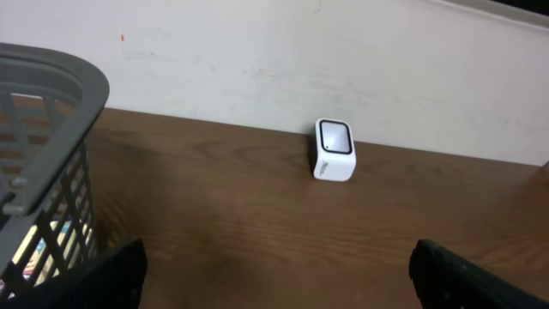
depth gap the spot at (x=525, y=177) vs the spot at (x=168, y=117):
18.1 cm
the spot at (x=168, y=117)–the spot at (x=56, y=149) distance:
50.5 cm
depth at the spot at (x=473, y=256):
55.6 cm
the spot at (x=189, y=180) vs the spot at (x=56, y=149) farther:
The spot at (x=189, y=180)
the spot at (x=107, y=54) behind the spot at (x=70, y=135) (depth):
37.2 cm
